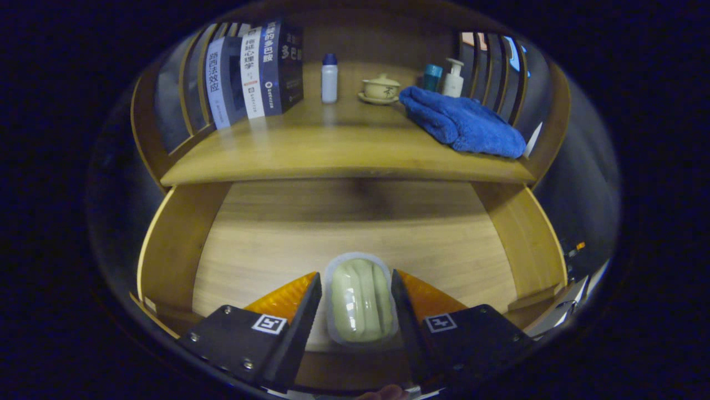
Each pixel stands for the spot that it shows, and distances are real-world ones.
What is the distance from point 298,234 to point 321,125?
170 mm

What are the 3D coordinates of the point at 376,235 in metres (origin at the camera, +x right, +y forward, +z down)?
(0.025, 0.241, 0.044)

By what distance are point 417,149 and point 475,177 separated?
0.076 metres

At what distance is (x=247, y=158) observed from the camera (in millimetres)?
156

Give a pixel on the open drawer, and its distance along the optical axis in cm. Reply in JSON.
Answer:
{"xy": [355, 239], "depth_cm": 23.5}

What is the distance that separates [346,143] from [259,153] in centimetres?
9.3

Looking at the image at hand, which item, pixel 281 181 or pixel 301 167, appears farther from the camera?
pixel 281 181

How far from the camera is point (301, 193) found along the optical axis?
0.283 m

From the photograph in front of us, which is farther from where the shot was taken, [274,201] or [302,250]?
[274,201]

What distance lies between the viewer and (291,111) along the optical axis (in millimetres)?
264

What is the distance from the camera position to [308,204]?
27.0 cm

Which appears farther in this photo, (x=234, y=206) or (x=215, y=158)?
(x=234, y=206)

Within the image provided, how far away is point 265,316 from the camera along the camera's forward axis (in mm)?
66

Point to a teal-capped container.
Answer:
(432, 77)

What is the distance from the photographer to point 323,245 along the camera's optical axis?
225 millimetres

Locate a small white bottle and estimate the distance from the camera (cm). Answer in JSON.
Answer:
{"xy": [329, 78], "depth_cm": 25.3}

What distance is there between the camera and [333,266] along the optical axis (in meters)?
0.183

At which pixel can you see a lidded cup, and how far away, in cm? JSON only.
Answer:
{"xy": [381, 88], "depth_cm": 27.3}

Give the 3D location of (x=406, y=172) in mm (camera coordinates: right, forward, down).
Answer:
(44, 160, -37)

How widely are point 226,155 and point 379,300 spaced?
23.5 centimetres

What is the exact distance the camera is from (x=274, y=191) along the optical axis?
0.280 meters

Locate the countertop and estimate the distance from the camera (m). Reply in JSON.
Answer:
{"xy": [333, 150], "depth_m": 0.171}

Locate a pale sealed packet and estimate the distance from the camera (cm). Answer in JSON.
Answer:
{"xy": [360, 300], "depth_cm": 13.8}
